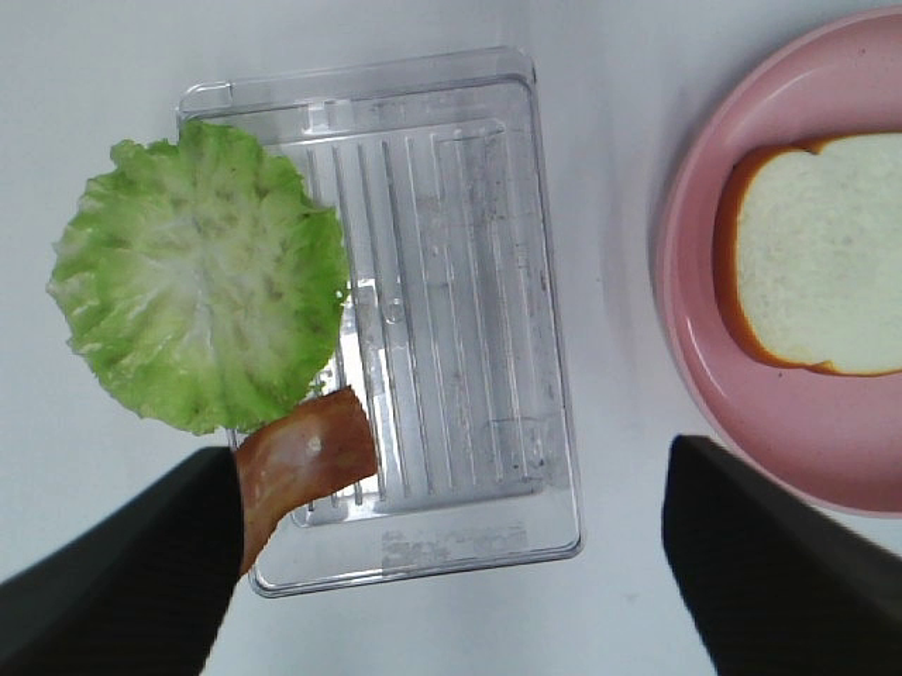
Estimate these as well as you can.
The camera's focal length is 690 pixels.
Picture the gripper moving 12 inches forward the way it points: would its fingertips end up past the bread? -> Yes
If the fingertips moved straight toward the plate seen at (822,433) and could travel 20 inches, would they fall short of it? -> No
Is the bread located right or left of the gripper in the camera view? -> Right
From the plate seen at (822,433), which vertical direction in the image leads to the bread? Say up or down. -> Up
